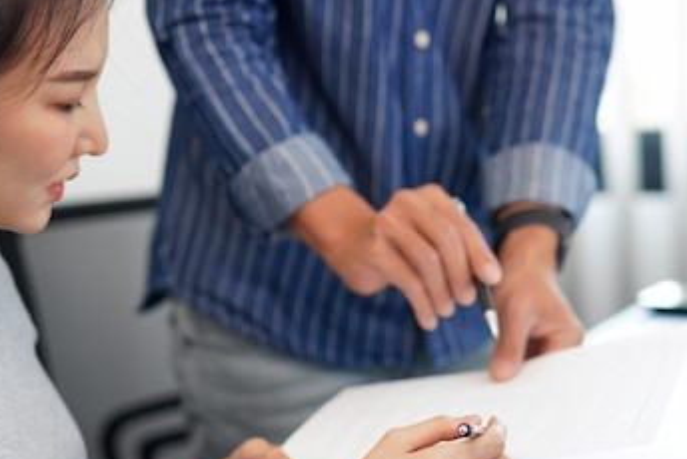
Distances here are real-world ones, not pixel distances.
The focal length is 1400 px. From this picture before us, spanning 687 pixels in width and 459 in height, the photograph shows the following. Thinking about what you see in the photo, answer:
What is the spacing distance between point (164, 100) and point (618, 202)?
0.87 meters

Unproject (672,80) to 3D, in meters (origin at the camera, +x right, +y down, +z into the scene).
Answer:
(0.59, -0.27, 2.51)

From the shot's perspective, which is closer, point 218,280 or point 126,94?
point 218,280

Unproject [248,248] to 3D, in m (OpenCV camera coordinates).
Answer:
(-0.11, 0.02, 1.58)

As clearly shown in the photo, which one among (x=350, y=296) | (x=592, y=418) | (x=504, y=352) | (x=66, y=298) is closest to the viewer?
(x=592, y=418)

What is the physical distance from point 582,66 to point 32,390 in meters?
0.73

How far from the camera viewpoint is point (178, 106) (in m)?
1.61

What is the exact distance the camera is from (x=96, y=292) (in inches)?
96.6

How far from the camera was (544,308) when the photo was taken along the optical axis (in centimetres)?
136

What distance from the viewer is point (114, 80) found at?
2404mm

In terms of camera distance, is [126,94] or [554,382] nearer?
[554,382]

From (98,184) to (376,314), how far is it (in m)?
0.99

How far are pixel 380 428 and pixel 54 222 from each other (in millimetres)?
1261

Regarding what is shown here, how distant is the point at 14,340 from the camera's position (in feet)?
4.12

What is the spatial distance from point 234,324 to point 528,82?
42cm

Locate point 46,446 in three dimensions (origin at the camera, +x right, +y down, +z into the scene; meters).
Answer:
(-0.25, 0.18, 1.17)

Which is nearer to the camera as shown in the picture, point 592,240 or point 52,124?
point 52,124

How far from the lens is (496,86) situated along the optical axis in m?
1.62

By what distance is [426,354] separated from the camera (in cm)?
157

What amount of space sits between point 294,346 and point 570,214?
13.2 inches

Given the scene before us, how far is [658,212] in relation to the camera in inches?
101

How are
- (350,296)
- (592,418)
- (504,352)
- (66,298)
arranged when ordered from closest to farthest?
(592,418), (504,352), (350,296), (66,298)

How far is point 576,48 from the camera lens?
1.60 meters
